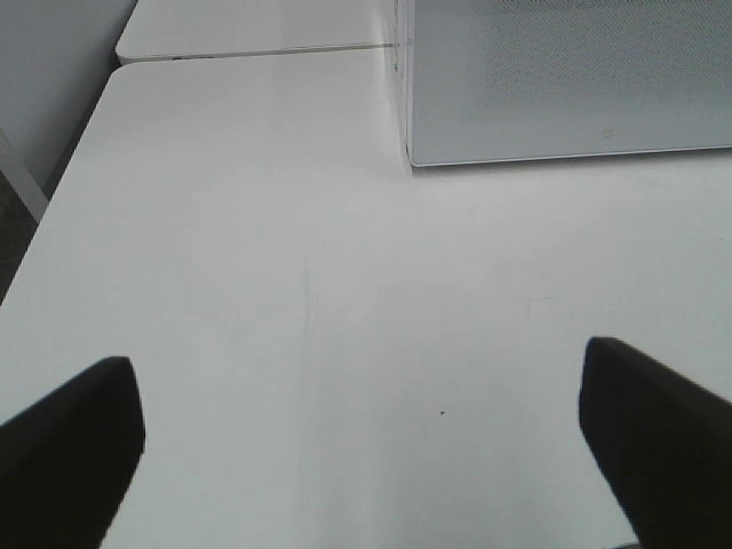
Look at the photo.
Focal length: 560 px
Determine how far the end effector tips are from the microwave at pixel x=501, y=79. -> approx. 0.387 m
